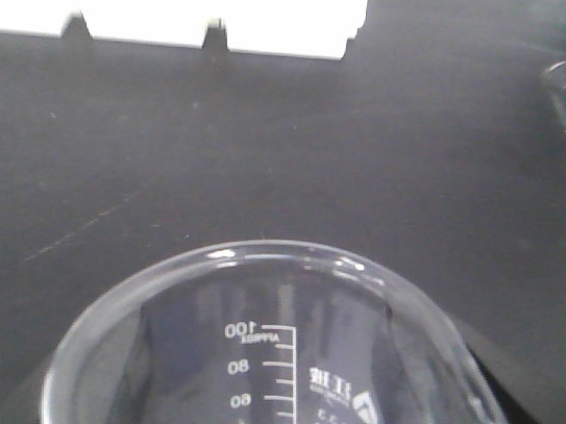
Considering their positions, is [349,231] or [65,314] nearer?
[65,314]

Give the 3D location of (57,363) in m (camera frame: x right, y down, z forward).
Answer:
(-0.038, 0.025, 0.086)

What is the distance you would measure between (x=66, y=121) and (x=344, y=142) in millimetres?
261

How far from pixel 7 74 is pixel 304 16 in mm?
305

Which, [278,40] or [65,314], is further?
[278,40]

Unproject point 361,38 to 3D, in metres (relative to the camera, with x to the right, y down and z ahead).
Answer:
(0.089, -0.199, 0.593)

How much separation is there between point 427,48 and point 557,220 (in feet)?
0.827

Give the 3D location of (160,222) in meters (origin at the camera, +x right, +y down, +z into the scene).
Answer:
(-0.098, 0.008, 0.408)

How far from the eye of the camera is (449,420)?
0.280 ft

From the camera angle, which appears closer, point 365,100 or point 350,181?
point 350,181

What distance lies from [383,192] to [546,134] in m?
0.183

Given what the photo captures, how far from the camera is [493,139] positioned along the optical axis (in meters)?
0.493

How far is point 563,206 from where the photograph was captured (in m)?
0.443

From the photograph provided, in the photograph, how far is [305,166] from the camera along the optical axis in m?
0.458

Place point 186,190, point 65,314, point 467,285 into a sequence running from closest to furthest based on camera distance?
point 65,314, point 467,285, point 186,190

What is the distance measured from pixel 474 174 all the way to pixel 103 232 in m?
0.319

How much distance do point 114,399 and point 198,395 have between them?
0.029 meters

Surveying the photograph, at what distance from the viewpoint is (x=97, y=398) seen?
3.45 inches

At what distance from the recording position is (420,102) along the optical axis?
52.3cm

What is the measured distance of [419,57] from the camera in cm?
57.4

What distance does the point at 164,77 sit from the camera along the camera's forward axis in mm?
529

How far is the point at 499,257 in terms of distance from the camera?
0.406 m

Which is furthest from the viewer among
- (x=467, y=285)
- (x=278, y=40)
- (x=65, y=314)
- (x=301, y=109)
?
(x=278, y=40)
